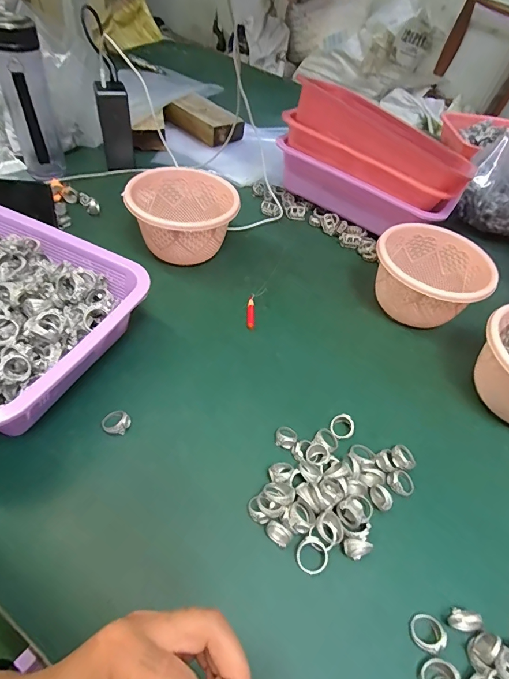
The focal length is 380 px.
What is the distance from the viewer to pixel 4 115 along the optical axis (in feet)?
2.20

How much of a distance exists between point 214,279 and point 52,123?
393 mm

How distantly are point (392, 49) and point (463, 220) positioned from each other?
50.33 inches

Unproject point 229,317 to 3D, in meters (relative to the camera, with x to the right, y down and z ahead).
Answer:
(-0.031, -0.028, 0.490)

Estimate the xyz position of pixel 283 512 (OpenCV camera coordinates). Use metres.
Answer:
(0.025, 0.149, 0.331)

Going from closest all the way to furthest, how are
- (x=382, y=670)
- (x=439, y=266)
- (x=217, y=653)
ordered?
1. (x=217, y=653)
2. (x=382, y=670)
3. (x=439, y=266)

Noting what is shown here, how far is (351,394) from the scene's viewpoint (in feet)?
1.48

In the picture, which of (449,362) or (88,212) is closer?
(449,362)

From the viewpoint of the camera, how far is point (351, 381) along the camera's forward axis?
1.516 ft

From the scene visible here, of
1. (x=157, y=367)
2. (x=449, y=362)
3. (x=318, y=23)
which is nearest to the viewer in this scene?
(x=157, y=367)

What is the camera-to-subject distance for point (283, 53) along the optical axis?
6.024 ft

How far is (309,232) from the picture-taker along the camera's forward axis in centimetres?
65.9

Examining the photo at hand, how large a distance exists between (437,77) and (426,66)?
7.7cm

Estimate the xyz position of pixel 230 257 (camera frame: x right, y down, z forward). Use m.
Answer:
(-0.036, -0.124, 0.580)

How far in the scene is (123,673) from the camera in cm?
15.8

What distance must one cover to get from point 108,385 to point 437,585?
1.148ft

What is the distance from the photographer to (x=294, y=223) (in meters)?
0.67

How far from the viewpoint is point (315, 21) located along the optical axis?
1763mm

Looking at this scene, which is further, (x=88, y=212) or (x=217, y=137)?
(x=217, y=137)

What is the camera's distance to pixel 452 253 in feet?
1.79

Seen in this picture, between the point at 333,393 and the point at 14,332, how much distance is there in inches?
13.19

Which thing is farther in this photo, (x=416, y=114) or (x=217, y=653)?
(x=416, y=114)

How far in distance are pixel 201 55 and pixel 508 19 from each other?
1.28m
